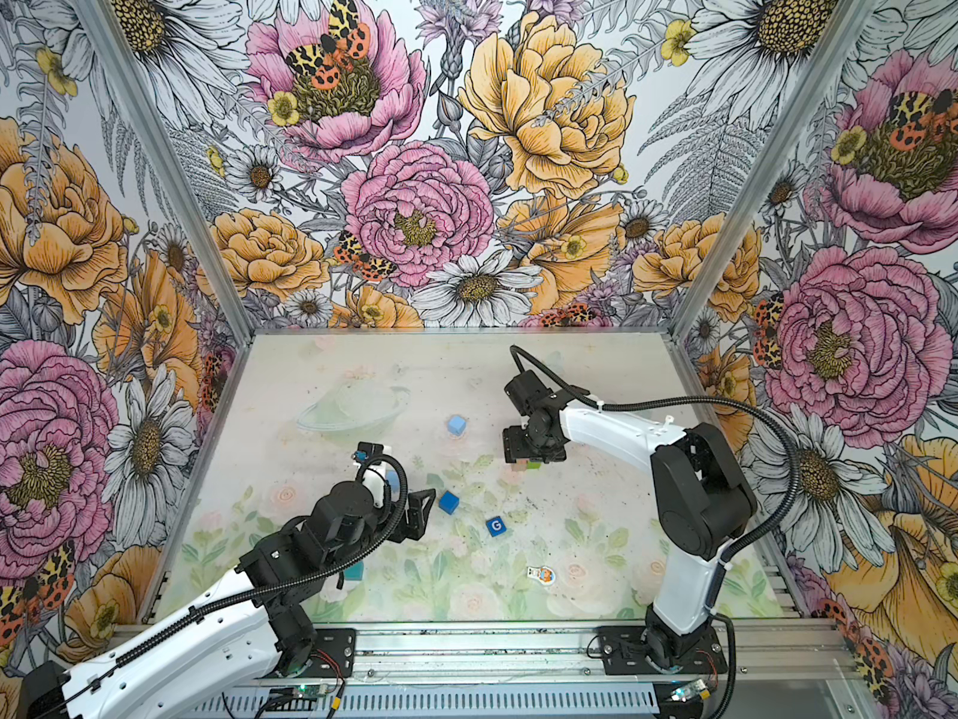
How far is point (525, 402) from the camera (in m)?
0.768
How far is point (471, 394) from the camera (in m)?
1.119
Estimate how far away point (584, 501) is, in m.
0.934
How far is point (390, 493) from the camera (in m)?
0.596
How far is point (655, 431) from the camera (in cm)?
55.9
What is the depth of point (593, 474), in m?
0.972
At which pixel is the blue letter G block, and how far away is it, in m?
(496, 526), 0.880 m
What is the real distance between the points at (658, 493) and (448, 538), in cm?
46.7
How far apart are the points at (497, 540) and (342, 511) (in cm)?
43.0
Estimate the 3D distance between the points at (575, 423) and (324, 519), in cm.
36.9
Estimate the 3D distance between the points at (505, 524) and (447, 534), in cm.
11.4
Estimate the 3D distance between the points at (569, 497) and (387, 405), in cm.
45.8
